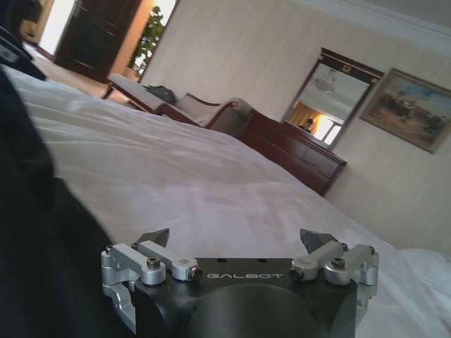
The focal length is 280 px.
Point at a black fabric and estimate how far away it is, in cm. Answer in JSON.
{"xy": [160, 91], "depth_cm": 376.8}
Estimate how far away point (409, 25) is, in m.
2.873
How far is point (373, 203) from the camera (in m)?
2.988
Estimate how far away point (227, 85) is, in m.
3.742
